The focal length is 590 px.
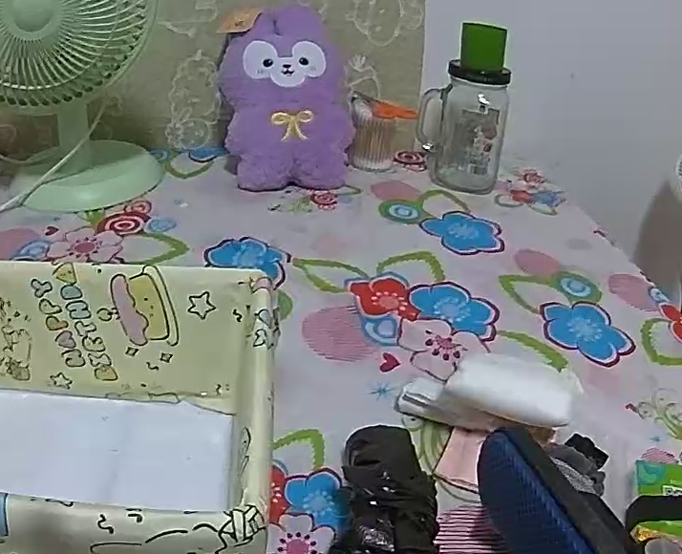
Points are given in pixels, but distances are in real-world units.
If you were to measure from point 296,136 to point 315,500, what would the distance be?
410 millimetres

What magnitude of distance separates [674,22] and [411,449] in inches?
31.95

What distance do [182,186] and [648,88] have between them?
0.707 m

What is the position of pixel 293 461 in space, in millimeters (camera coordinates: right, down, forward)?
(-24, 102, 314)

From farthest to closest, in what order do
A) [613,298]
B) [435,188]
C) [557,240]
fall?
[435,188] > [557,240] > [613,298]

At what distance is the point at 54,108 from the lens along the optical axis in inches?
19.10

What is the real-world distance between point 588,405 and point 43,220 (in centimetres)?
51.1

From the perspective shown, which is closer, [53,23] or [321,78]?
[53,23]

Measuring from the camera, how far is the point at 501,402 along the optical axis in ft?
0.984

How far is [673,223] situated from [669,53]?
30.1 cm

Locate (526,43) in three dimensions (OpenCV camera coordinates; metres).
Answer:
(0.264, -0.310, 0.731)

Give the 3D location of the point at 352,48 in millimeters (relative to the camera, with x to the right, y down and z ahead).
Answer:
(22, -285, 701)

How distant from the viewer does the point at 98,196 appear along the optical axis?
1.838 ft

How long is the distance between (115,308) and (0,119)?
1.775ft

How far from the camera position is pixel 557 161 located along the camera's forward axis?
830 millimetres

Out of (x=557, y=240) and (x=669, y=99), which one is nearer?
(x=557, y=240)

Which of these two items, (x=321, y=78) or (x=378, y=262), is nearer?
(x=378, y=262)

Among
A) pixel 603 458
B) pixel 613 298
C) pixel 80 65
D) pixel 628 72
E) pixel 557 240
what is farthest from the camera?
pixel 628 72

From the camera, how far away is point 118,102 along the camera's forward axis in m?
0.682

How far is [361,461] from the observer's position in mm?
281

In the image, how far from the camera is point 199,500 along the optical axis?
27.4 centimetres

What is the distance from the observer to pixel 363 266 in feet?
1.642

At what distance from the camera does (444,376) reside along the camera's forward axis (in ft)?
1.267
